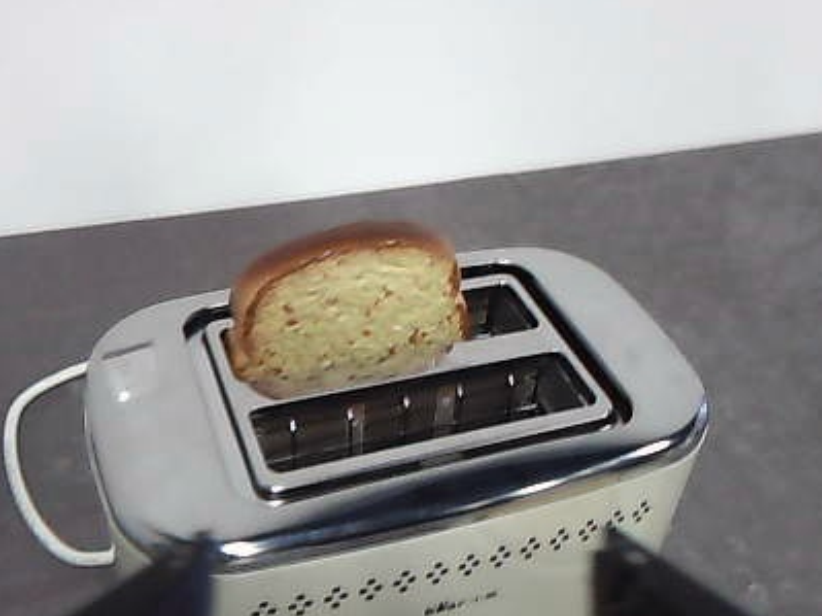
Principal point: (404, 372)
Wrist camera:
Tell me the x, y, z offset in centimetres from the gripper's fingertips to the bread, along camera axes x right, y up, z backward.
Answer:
(-2.2, 5.6, -26.3)
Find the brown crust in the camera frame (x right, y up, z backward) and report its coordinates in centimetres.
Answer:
(-1.4, 5.7, -38.7)
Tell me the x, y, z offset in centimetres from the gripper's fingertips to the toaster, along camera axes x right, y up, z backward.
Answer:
(-0.1, -3.0, -20.4)
